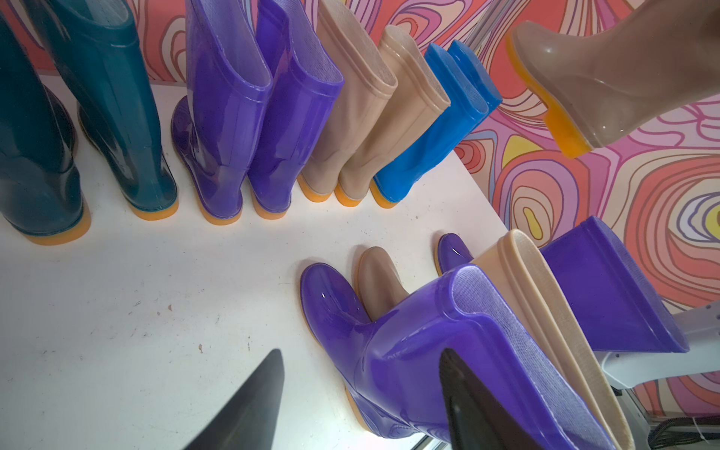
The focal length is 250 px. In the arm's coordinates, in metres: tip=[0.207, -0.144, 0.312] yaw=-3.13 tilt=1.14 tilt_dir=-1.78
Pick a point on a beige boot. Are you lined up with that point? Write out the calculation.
Beige boot: pixel (418, 102)
Going straight down, the gripper lands at: (258, 397)
Gap right in the image ≈ 0.111 m
Gap up in the image ≈ 0.314 m
Image right, in the arm's axes = (cos(yaw), sin(yaw)) = (cos(-3.13), sin(-3.13)) = (-1.000, -0.012)
Image up, in the arm's axes = (-sin(yaw), cos(yaw)) = (0.012, -1.000)
Move = gap right * image right + gap up * image up = 0.111 * (-1.000, -0.012) + 0.314 * (0.012, -1.000) = (-0.107, -0.315) m
Target = tip + move = (0.207, -0.144) + (-0.107, -0.315) = (0.100, -0.459) m
Length of the move = sqrt((-0.107)^2 + (-0.315)^2) = 0.333 m
Lined up (within 0.02 m)? 0.333 >= 0.02, so no
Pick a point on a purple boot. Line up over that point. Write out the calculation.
Purple boot: pixel (216, 133)
Going straight down, the gripper lands at: (258, 397)
Gap right in the image ≈ -0.108 m
Gap up in the image ≈ 0.194 m
Image right, in the arm's axes = (cos(yaw), sin(yaw)) = (cos(-3.13), sin(-3.13)) = (-1.000, -0.012)
Image up, in the arm's axes = (-sin(yaw), cos(yaw)) = (0.012, -1.000)
Move = gap right * image right + gap up * image up = -0.108 * (-1.000, -0.012) + 0.194 * (0.012, -1.000) = (0.110, -0.193) m
Target = tip + move = (0.207, -0.144) + (0.110, -0.193) = (0.317, -0.337) m
Length of the move = sqrt(0.110^2 + (-0.193)^2) = 0.222 m
Already lined up (within 0.02 m)? 0.222 >= 0.02, so no
